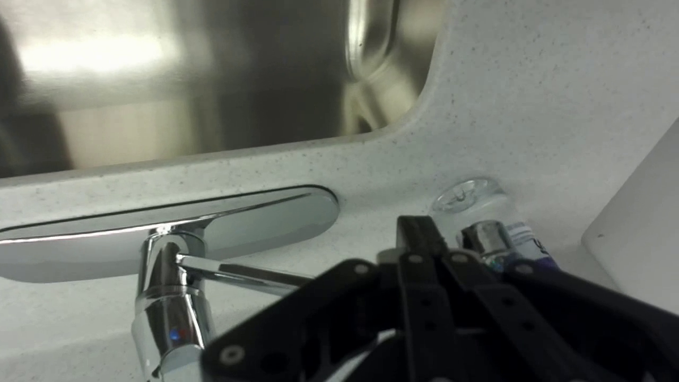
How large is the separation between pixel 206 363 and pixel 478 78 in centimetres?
24.9

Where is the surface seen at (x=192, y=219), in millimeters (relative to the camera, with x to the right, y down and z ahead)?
(-111, 21, 292)

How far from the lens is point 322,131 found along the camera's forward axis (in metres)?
0.376

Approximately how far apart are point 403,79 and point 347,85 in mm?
85

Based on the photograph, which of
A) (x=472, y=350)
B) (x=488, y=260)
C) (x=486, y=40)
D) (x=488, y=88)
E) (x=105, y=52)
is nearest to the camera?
(x=472, y=350)

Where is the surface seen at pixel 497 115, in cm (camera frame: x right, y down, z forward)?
(11.9, -5.9, 29.7)

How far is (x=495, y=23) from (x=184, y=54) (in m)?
0.271

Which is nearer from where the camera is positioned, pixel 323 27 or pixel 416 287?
pixel 416 287

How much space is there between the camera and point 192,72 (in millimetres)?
372

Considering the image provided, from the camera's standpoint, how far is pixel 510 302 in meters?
0.097

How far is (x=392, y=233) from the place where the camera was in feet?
1.252

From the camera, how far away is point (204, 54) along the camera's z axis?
1.204ft

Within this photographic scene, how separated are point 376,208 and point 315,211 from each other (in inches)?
2.33

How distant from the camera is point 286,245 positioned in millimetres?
357

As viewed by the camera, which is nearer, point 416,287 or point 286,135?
point 416,287

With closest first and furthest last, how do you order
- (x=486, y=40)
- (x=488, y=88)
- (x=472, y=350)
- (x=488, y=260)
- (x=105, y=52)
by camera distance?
(x=472, y=350) → (x=486, y=40) → (x=488, y=88) → (x=488, y=260) → (x=105, y=52)

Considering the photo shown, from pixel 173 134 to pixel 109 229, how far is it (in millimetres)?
114

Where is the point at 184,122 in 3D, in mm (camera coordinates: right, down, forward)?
(-148, -65, 368)

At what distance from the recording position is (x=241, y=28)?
0.362 metres

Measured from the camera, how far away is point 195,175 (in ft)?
0.894

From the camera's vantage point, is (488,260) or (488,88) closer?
(488,88)

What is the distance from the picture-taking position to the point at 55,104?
349 millimetres

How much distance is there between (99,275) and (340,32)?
0.977 ft
